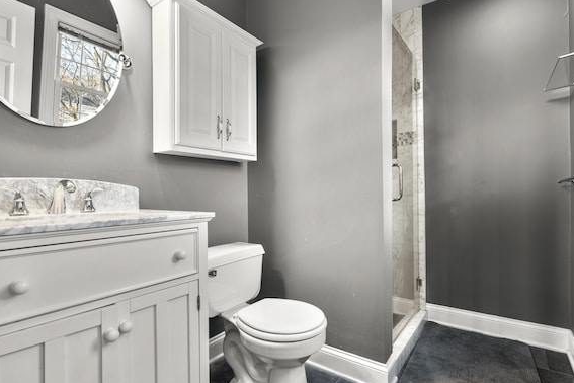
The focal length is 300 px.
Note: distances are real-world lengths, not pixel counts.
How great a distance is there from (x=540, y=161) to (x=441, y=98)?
0.82m

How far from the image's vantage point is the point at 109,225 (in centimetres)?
87

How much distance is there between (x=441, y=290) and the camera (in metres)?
2.39

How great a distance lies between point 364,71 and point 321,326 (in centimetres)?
134

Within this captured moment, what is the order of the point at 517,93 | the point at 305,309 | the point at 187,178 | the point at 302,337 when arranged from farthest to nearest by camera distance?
the point at 517,93, the point at 187,178, the point at 305,309, the point at 302,337

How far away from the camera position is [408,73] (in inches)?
98.2

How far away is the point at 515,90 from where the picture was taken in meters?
2.14

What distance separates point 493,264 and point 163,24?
2.65 metres

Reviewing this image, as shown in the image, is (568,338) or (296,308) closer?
(296,308)

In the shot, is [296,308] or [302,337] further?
[296,308]

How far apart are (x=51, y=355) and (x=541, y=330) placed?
106 inches

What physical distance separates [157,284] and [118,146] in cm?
79

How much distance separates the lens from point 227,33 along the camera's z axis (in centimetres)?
176

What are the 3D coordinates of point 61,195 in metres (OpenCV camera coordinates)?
(-0.89, 0.01, 1.18)

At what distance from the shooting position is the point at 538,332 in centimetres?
201

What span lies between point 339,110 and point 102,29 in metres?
1.25

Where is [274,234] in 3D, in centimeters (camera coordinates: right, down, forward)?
(-8, 29, 201)

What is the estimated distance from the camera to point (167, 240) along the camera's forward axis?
105 centimetres

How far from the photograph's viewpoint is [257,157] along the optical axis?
2096 millimetres

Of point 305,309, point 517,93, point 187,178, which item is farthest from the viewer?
point 517,93

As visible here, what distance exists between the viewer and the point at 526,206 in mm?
2085

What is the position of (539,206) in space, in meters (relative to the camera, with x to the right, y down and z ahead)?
(1.74, 0.10, 2.05)

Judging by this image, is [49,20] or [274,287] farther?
[274,287]
